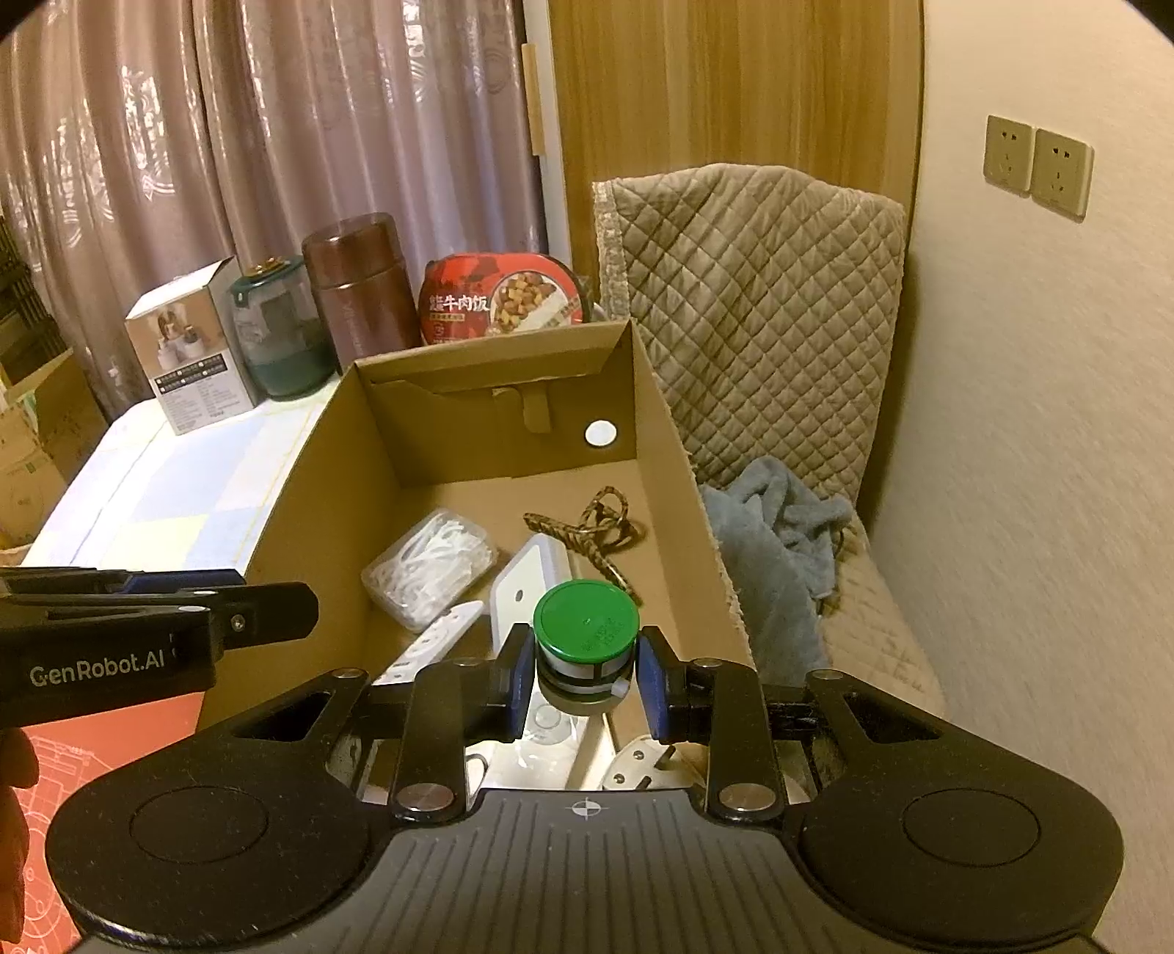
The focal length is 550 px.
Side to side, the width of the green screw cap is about 27 mm.
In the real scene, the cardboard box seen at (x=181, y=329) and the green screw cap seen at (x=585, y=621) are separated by 655 mm, point to point.
